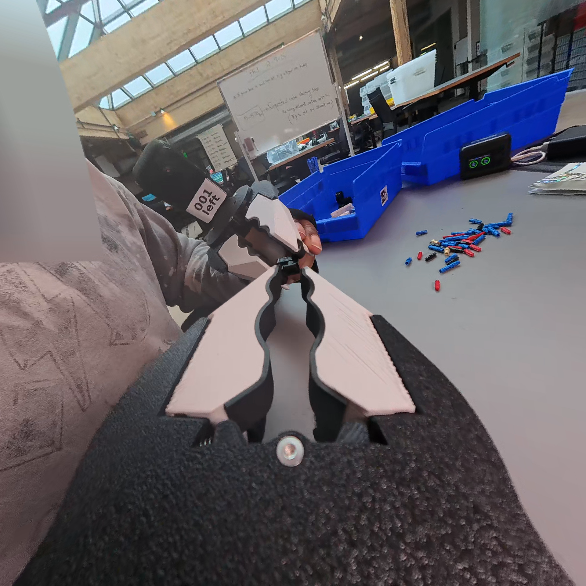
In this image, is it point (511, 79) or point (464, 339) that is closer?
point (464, 339)

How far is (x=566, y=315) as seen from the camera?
191 mm

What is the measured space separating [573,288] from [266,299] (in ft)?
0.879

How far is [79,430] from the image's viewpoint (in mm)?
169

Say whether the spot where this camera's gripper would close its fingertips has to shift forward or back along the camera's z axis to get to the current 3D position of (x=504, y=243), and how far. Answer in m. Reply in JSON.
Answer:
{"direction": "forward", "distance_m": 0.137}

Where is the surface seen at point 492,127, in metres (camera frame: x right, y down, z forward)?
(0.396, -0.329, 0.488)

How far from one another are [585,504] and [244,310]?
18.2 centimetres

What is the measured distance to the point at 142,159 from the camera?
0.206 metres

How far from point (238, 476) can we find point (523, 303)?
27.0cm

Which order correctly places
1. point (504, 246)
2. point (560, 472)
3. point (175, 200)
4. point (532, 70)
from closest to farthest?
point (560, 472) → point (175, 200) → point (504, 246) → point (532, 70)

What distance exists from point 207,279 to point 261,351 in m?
0.342

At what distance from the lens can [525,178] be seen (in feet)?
1.308

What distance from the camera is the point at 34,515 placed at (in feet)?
0.453

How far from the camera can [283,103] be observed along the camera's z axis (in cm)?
210.3

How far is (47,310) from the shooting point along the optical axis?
178 mm

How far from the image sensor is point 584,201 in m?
0.294

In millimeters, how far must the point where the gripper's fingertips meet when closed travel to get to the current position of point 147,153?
167

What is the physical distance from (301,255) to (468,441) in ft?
0.397

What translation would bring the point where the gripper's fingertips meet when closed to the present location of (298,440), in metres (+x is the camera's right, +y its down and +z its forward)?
(0.001, 0.047, -0.099)

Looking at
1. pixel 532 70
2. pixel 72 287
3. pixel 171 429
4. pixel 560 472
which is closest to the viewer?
pixel 171 429

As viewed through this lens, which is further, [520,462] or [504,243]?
[504,243]

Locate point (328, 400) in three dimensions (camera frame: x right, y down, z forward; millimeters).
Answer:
(10, 31, 70)

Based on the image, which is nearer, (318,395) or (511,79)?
(318,395)

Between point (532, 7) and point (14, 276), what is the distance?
6410 millimetres

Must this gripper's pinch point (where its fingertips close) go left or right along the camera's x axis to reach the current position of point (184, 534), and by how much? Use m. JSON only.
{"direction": "left", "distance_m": 0.018}

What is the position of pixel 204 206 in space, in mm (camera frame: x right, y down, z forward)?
(-93, -91, 259)

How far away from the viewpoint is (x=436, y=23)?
496.6cm
